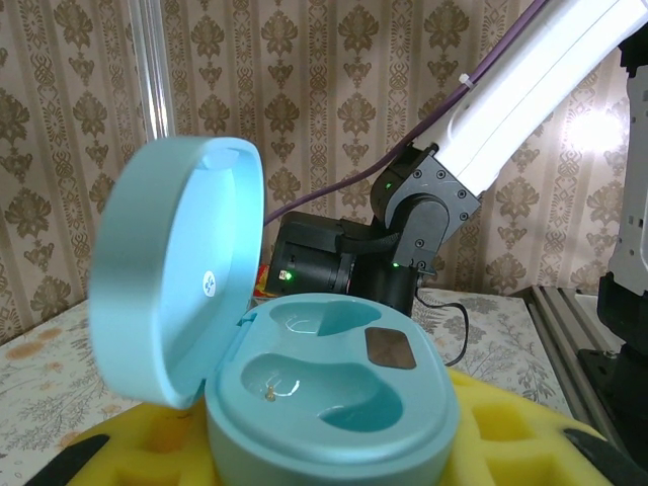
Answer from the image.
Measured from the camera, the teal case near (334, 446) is 5.6 centimetres away.
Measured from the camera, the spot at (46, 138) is 58.3 centimetres away.
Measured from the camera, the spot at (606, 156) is 61.4 centimetres away.
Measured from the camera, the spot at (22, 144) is 55.1 centimetres away.
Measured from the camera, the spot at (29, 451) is 36.4 centimetres away.
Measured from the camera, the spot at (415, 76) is 65.6 centimetres away.
